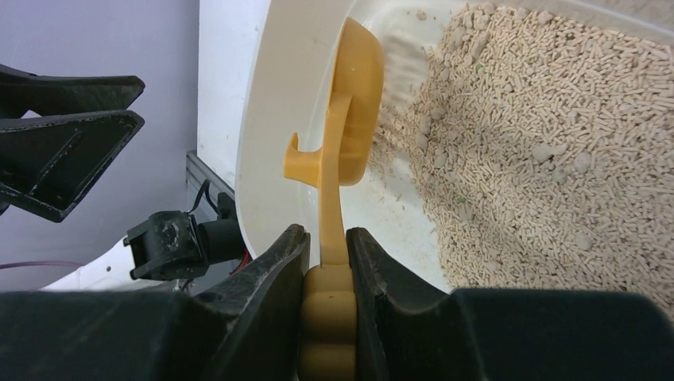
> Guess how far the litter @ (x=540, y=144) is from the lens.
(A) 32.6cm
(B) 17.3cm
(B) 17.3cm
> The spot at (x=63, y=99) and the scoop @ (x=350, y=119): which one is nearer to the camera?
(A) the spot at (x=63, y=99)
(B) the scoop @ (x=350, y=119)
(B) the scoop @ (x=350, y=119)
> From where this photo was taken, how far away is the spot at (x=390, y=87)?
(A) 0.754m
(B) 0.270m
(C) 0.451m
(B) 0.270m
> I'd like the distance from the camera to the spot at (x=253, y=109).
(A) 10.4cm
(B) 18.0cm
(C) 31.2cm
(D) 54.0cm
(C) 31.2cm
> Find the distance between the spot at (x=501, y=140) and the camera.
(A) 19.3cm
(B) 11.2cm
(A) 19.3cm
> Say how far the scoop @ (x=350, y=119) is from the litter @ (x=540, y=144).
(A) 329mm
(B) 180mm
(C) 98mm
(C) 98mm
